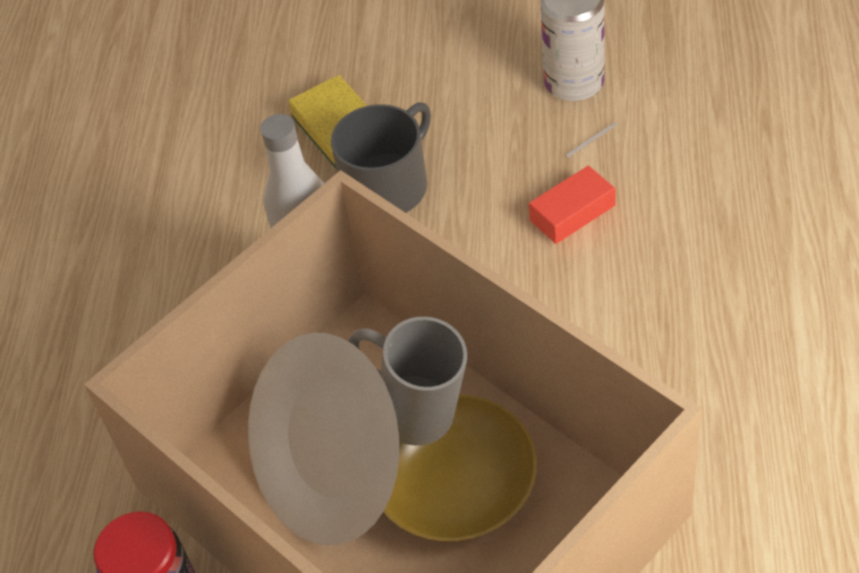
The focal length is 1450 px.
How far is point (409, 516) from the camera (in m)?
1.263
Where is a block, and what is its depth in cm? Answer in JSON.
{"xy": [572, 204], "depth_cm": 144.4}
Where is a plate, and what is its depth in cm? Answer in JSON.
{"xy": [323, 439], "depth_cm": 126.6}
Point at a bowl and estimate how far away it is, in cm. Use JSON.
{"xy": [465, 474], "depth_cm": 129.2}
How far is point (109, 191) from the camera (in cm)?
155.4
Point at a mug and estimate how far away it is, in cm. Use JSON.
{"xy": [383, 147], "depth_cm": 153.7}
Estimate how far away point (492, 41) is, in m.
1.640
